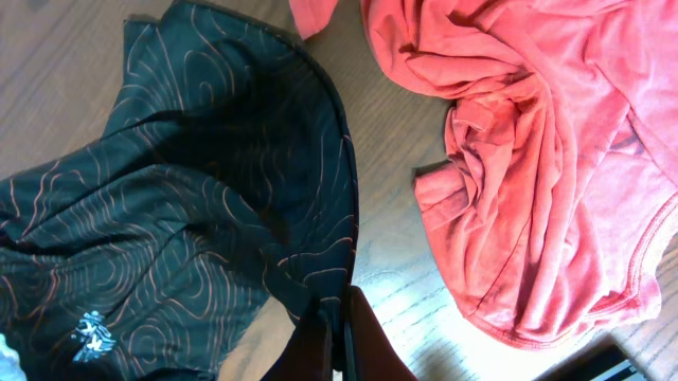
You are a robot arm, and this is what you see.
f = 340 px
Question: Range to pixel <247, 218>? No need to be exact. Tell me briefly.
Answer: Roughly 323 millimeters.

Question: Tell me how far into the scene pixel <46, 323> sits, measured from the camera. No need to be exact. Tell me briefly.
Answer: Depth: 375 millimeters.

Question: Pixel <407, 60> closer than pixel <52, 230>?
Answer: yes

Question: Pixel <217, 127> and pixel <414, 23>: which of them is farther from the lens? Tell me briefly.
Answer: Pixel <217, 127> is more distant.

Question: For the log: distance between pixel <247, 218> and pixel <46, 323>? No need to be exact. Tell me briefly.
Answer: I'd say 270 millimeters.

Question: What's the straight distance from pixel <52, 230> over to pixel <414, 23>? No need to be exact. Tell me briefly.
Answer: Roughly 414 millimeters in a straight line.

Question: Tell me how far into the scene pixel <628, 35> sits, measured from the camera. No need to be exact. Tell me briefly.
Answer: 261 millimeters.

